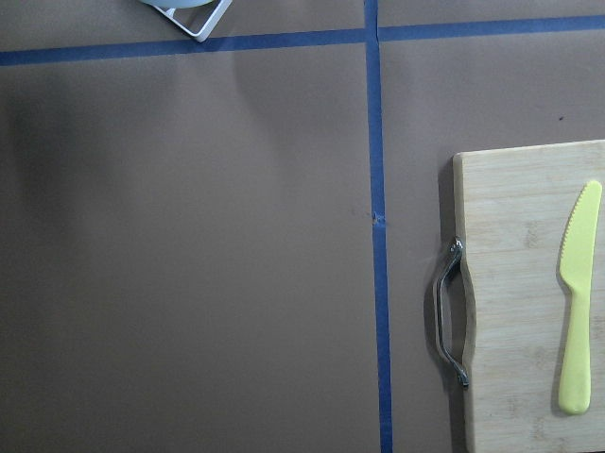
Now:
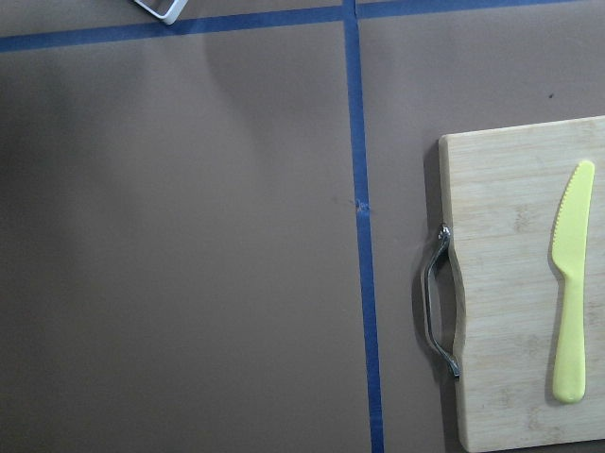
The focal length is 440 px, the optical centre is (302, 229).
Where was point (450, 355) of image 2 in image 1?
[459, 364]
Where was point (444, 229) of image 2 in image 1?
[457, 243]
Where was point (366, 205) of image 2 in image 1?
[382, 217]
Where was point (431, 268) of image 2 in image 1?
[443, 280]
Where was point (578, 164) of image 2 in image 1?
[586, 184]
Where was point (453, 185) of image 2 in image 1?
[466, 200]
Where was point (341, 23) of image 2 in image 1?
[363, 44]
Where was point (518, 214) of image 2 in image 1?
[528, 230]
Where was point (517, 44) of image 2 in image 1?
[530, 69]
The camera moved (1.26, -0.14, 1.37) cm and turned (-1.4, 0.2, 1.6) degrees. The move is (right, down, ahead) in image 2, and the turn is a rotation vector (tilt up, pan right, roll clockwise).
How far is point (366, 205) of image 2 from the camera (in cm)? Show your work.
Match in image 1: (382, 217)
Lens distortion: small
Without the rotation = (382, 217) rotated by (1.4, -0.2, -1.6) degrees = (380, 204)
Shift in x = 380 - 366 = 14 px
Pixels from centre = 380 - 302 = 78 px
Depth = (focal length * move right - pixels from centre * move ahead) / shift = (440 * 1.26 - 78 * 1.37) / 14 = (554.4 - 106.86) / 14 = 447.54 / 14 = 32.0 cm
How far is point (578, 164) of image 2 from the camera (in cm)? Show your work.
Match in image 1: (586, 184)
Lens distortion: small
Without the rotation = (586, 184) rotated by (1.4, -0.2, -1.6) degrees = (583, 165)
Shift in x = 583 - 578 = 5 px, too small to triangulate
Depth by eye ≈ 29.4 cm
